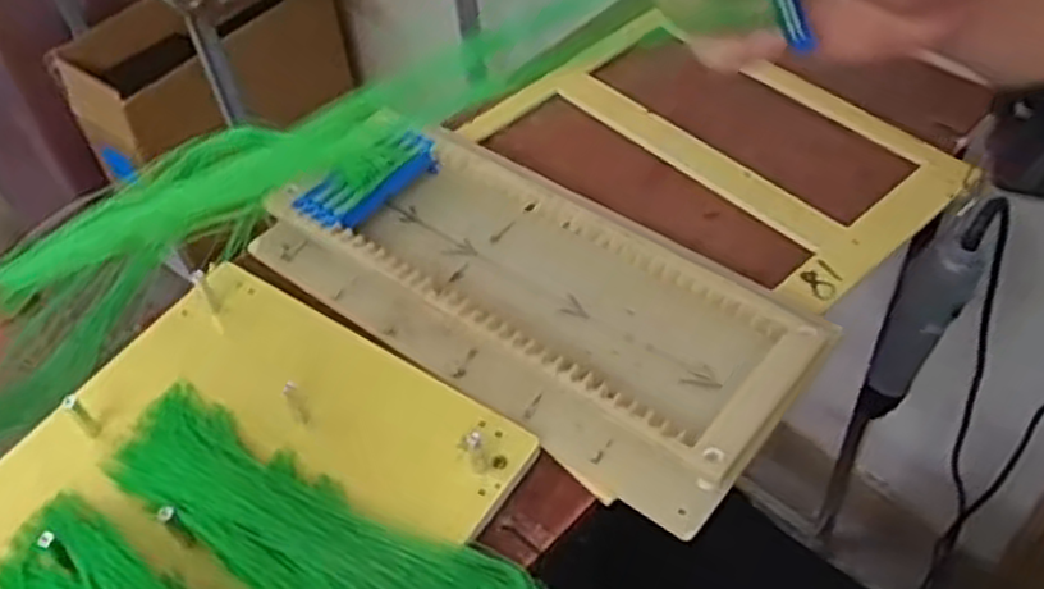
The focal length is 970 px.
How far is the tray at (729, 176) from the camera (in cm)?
66.4
